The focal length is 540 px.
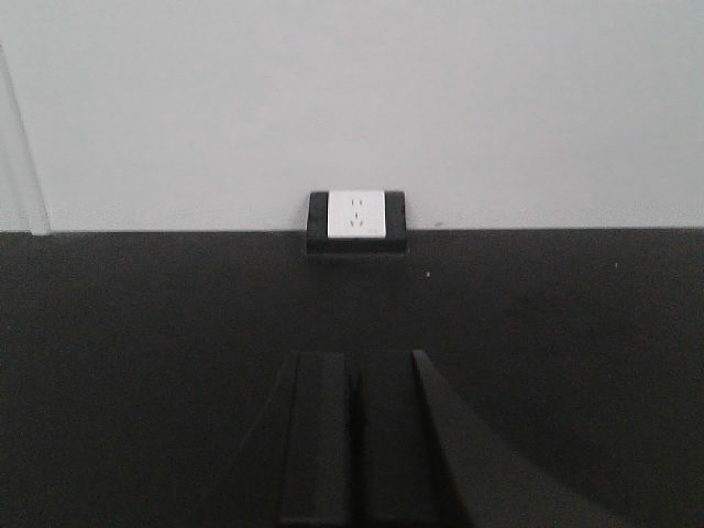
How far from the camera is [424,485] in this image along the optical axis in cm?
8.1

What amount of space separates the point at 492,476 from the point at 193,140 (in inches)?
32.02

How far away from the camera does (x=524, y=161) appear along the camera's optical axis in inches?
32.41

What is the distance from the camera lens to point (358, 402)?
100 millimetres

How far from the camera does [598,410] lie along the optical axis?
50.0 centimetres

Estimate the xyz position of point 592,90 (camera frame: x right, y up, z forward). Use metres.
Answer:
(0.341, 0.220, 0.774)

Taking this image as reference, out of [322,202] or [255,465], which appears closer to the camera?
[255,465]

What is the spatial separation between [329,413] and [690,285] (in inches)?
29.29

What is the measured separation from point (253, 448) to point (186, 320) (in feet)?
1.95

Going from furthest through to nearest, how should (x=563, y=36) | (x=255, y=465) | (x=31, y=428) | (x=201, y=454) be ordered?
(x=563, y=36)
(x=31, y=428)
(x=201, y=454)
(x=255, y=465)

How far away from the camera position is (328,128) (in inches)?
31.82

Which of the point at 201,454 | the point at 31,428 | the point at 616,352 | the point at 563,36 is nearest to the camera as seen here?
the point at 201,454

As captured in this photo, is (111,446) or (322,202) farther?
(322,202)

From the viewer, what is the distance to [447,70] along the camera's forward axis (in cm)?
76.8

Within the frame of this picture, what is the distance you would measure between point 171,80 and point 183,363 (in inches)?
16.75

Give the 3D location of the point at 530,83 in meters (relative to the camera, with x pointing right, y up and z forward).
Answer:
(0.254, 0.231, 0.772)

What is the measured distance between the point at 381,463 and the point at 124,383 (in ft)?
1.73

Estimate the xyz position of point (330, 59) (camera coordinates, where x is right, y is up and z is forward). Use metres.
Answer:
(-0.029, 0.262, 0.765)

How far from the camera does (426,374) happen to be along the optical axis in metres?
0.11

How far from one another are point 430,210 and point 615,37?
0.35 m

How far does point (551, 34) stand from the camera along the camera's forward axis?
2.439ft

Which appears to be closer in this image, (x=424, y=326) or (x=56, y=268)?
(x=424, y=326)

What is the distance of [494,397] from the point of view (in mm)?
519
